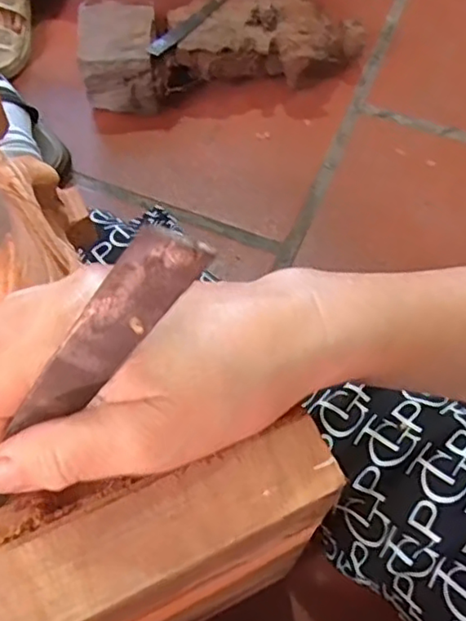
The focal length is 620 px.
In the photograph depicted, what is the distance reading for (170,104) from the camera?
840 millimetres

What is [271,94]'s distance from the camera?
86.7 cm

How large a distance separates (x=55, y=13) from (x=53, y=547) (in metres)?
0.970

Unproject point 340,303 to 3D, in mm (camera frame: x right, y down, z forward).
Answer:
(37, -3, 217)

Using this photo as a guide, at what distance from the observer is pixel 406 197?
792mm

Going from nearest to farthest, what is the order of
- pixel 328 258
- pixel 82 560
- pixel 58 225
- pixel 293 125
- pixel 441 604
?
pixel 82 560 < pixel 441 604 < pixel 58 225 < pixel 328 258 < pixel 293 125

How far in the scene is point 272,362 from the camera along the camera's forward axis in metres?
0.197

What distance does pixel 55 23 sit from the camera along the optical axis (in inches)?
36.96

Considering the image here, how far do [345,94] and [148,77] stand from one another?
0.279m

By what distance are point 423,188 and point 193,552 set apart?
26.81 inches

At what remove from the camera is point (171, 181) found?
82.0 centimetres

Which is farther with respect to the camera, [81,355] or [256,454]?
[256,454]

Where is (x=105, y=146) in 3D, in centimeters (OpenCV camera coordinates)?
(-17.6, -22.7, 84.7)

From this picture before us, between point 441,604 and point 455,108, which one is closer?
point 441,604

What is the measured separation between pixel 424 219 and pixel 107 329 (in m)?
0.674

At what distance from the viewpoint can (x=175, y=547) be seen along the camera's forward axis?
212 millimetres

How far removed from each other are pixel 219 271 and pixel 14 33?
0.479m

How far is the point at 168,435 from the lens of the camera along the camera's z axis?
0.187m

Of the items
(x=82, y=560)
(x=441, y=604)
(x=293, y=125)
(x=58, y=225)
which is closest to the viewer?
(x=82, y=560)

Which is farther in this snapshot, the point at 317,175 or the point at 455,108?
the point at 455,108

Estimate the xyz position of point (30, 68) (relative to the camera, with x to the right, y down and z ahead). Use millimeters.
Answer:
(-301, -360, 906)

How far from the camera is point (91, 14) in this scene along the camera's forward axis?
2.635 ft

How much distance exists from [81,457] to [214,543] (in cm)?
5.7
